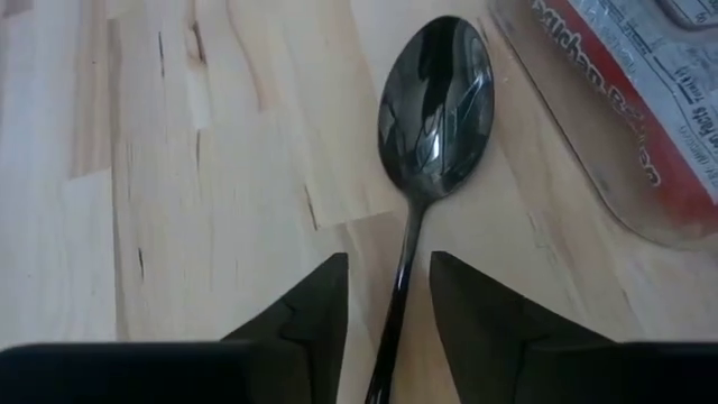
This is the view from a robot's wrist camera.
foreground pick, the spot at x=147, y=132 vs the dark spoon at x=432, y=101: the dark spoon at x=432, y=101
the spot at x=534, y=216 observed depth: 5.5 inches
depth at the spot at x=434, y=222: 5.7 inches
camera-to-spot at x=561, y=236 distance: 5.4 inches
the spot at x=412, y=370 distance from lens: 5.2 inches
